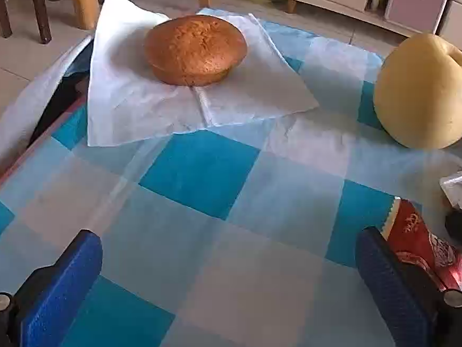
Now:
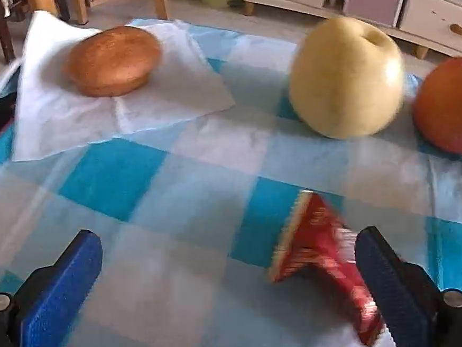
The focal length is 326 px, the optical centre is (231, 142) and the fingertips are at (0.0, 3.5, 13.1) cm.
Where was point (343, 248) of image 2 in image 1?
[435, 253]
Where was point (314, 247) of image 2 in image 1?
[411, 252]
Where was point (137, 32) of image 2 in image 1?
[219, 21]
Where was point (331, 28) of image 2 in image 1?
[421, 43]
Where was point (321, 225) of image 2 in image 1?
[414, 231]
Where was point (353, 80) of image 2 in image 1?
[441, 97]
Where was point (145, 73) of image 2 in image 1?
[229, 66]
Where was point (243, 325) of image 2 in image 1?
[339, 324]
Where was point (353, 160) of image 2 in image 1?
[427, 170]
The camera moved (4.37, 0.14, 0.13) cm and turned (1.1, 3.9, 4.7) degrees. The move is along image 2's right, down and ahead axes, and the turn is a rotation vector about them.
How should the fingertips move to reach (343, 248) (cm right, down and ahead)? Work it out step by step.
Match in image 1: (435, 253)
Lens distortion: too large to triangulate
Depth by eye ≈ 13.5 cm
Right of the camera ≈ 5.0 cm
Down from the camera ≈ 4.7 cm
From the fingertips = (right, down, depth) - fingertips = (5.0, 4.7, 13.5) - (0.0, 3.5, 13.1) = (5.0, 1.2, 0.4) cm
Is that point where the fingertips would close? no
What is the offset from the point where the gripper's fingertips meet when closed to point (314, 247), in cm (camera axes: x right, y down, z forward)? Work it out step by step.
Match in image 1: (411, 252)
Lens distortion: too large to triangulate
Depth by eye ≈ 13.8 cm
Right of the camera ≈ 3.7 cm
Down from the camera ≈ 4.7 cm
From the fingertips = (right, down, depth) - fingertips = (3.7, 4.7, 13.8) - (0.0, 3.5, 13.1) = (3.7, 1.2, 0.7) cm
Is that point where the fingertips would close? maybe
